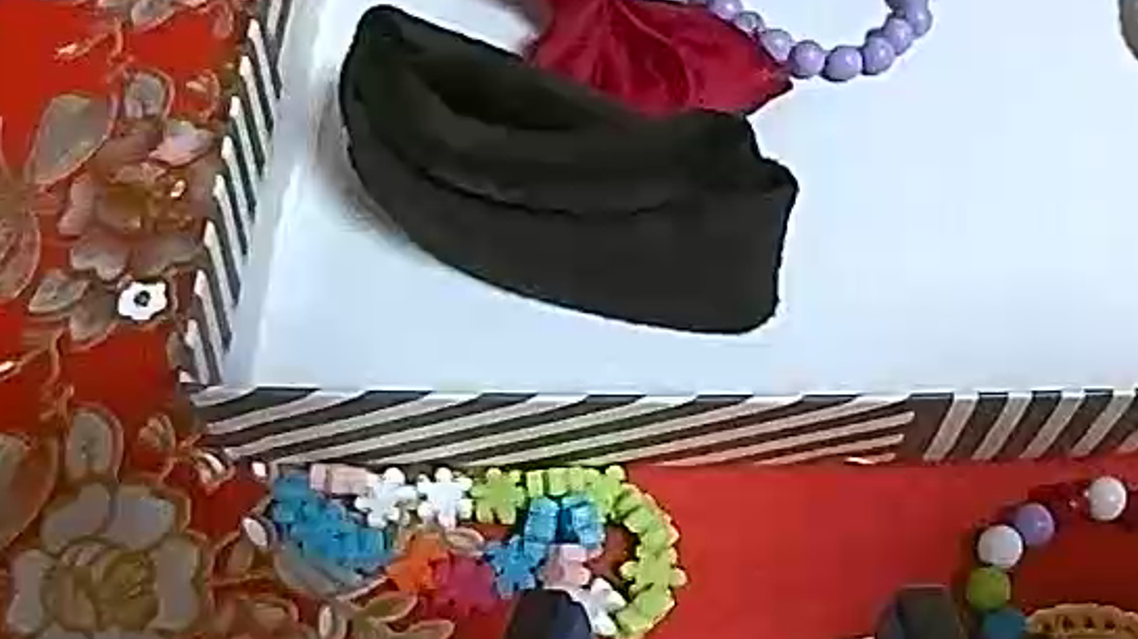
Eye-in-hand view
Is the olive fabric scrunchie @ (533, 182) to the left or right of the tray @ (986, 276) in the image?
left
Is the olive fabric scrunchie wider than what fits between fingers that open to 0.02 m?
yes
